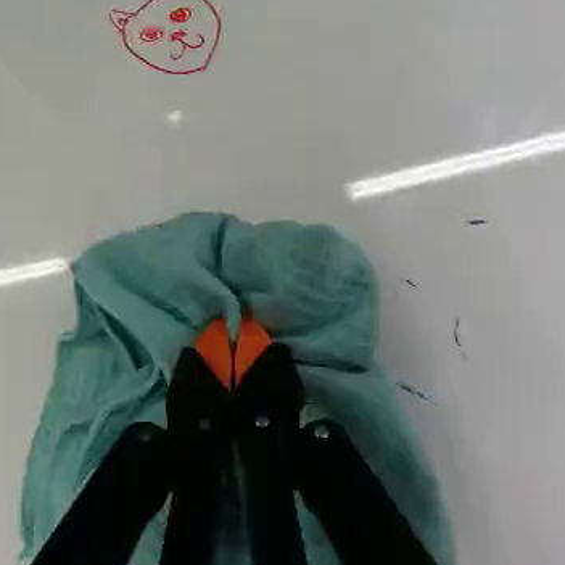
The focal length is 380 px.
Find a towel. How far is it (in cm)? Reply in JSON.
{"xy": [156, 282], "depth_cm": 19.5}
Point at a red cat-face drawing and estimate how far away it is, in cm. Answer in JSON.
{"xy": [171, 32], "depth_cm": 28.8}
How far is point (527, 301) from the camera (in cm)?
20.7
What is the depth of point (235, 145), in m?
0.255
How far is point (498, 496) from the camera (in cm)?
18.4
